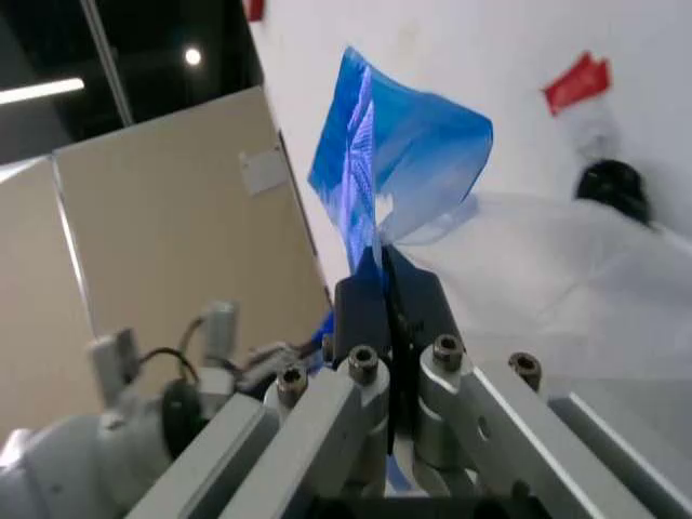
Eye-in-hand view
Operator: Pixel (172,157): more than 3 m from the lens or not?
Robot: No.
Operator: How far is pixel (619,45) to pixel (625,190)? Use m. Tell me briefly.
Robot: roughly 0.09 m
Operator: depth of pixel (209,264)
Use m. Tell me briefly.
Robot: Somewhere near 2.18 m.
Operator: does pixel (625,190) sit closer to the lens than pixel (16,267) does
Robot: Yes.
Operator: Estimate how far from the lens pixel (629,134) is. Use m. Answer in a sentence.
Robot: Its depth is about 0.31 m.
